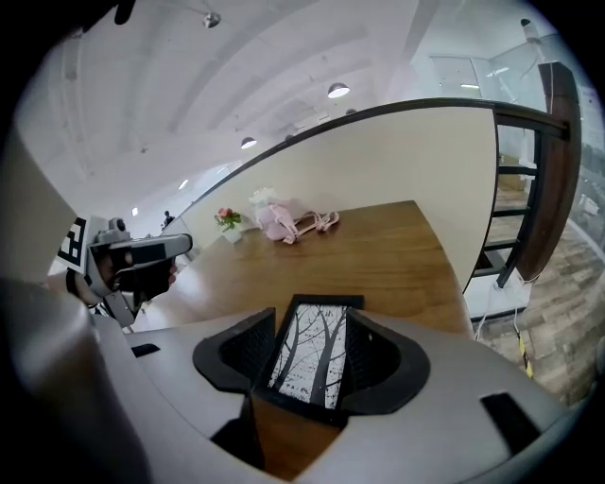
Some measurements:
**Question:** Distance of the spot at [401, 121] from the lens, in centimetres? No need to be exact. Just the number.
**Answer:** 26

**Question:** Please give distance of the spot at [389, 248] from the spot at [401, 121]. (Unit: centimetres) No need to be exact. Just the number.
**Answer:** 33

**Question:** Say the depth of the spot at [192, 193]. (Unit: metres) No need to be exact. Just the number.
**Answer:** 3.81

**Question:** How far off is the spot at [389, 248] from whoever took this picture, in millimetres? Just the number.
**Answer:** 254

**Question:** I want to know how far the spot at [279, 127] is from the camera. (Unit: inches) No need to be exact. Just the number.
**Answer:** 166

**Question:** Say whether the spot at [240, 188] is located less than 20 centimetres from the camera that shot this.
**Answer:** No

